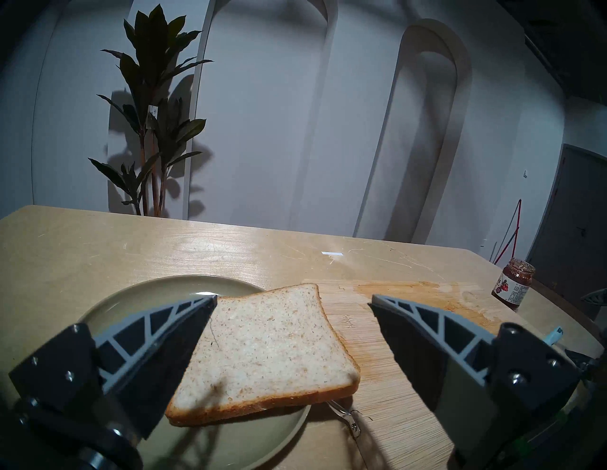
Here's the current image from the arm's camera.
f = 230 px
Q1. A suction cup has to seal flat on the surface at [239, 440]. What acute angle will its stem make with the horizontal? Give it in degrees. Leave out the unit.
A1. 81

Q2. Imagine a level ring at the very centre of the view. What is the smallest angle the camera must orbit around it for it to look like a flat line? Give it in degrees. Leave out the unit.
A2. 20

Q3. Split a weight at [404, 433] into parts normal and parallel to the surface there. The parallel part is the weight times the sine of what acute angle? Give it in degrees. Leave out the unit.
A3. 1

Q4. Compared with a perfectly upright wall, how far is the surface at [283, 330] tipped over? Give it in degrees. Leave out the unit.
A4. 75

